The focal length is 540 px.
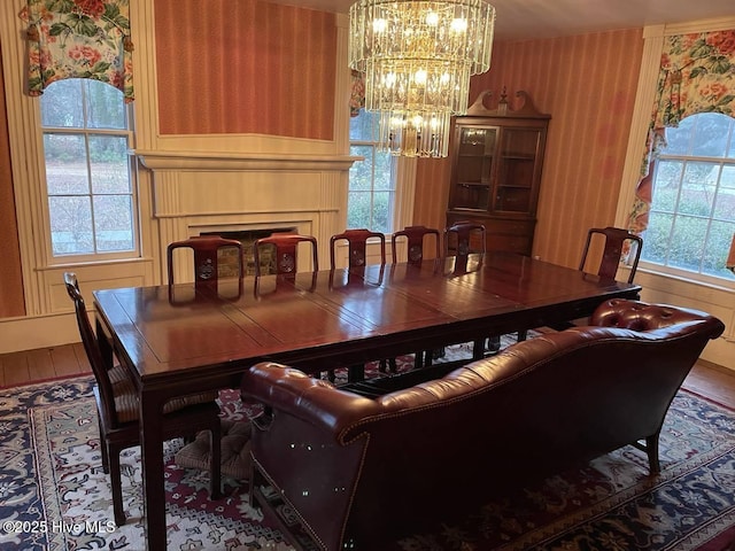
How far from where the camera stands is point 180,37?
3967 millimetres

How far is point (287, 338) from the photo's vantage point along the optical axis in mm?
2221

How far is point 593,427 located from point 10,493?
99.1 inches

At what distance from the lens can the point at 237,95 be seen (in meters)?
4.29

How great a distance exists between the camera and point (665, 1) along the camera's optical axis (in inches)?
145

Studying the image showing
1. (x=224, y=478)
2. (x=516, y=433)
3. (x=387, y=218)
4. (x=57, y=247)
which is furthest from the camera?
(x=387, y=218)

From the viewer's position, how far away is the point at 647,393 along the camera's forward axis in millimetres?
2389

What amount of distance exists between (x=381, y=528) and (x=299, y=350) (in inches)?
28.1

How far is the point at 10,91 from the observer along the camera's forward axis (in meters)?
3.50

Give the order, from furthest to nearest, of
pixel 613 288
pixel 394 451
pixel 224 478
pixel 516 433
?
pixel 613 288
pixel 224 478
pixel 516 433
pixel 394 451

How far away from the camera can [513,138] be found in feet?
17.3

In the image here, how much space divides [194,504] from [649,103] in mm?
4415

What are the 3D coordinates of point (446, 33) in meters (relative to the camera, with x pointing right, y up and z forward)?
(0.40, 1.22, 2.75)

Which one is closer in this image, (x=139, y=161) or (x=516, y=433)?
(x=516, y=433)

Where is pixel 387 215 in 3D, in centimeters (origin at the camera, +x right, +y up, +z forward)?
(21, 62, 555)

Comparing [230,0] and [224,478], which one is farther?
[230,0]

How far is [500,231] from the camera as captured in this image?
5363 millimetres

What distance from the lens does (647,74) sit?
443 cm

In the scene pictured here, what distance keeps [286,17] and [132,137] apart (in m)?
1.55

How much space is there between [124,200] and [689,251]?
4.54m

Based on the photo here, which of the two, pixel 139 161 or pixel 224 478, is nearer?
pixel 224 478

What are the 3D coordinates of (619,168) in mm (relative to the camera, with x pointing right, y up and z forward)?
(2181, 929, 4695)

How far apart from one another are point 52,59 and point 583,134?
4.24 m
